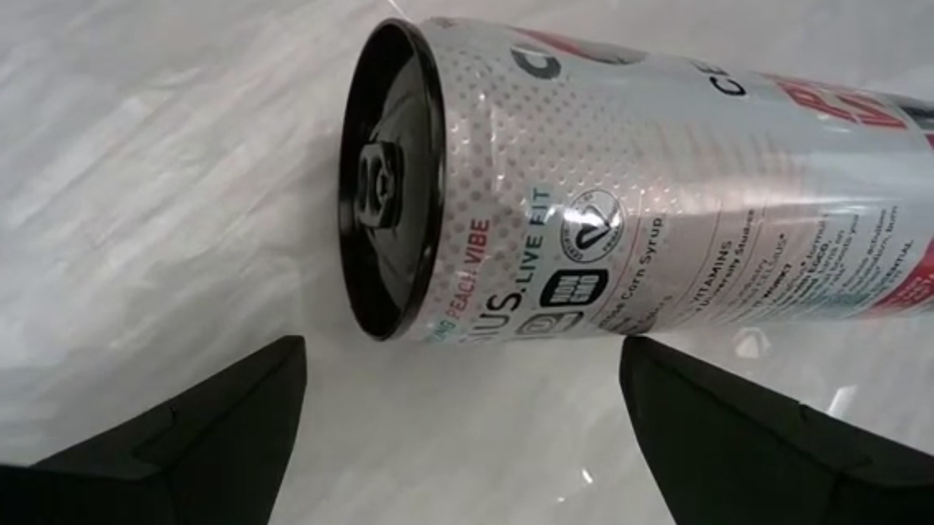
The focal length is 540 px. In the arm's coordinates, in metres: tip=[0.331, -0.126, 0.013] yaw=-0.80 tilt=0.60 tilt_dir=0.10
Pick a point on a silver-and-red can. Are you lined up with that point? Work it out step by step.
Silver-and-red can: pixel (621, 195)
Where the gripper would land, going straight down: (419, 352)
Gap right in the picture ≈ 0.010 m
Gap up in the picture ≈ 0.026 m
Picture right, in the arm's axes = (cos(yaw), sin(yaw)) = (cos(-0.80), sin(-0.80)) = (0.697, -0.717)
Picture up, in the arm's axes = (-sin(yaw), cos(yaw)) = (0.717, 0.697)
Move = gap right · picture right + gap up · picture up = 0.010 · (0.697, -0.717) + 0.026 · (0.717, 0.697) = (0.026, 0.011) m
Target = tip + move = (0.331, -0.126) + (0.026, 0.011) = (0.357, -0.115) m
Distance to move = √(0.026² + 0.011²) = 0.028 m
Lined up (within 0.02 m)? 0.028 ≥ 0.02, so no
